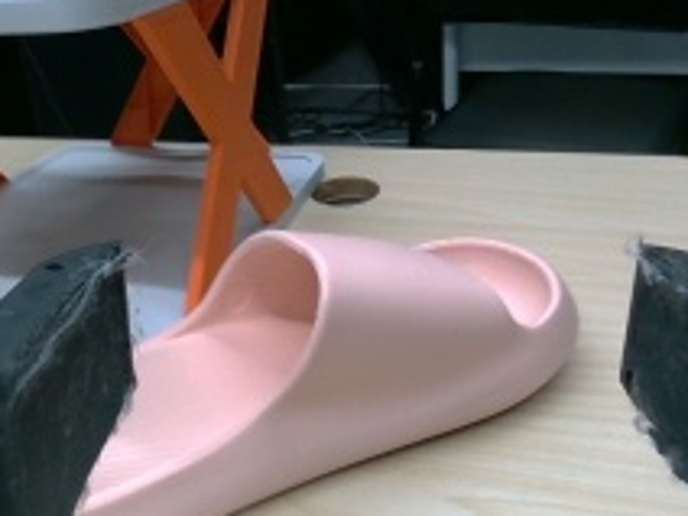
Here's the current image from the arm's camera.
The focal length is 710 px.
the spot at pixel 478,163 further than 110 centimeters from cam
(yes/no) no
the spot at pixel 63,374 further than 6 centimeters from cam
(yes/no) yes
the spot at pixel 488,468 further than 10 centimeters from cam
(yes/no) yes
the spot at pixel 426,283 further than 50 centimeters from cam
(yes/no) no
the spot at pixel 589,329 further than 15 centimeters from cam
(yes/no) yes
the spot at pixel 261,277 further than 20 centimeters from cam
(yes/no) yes
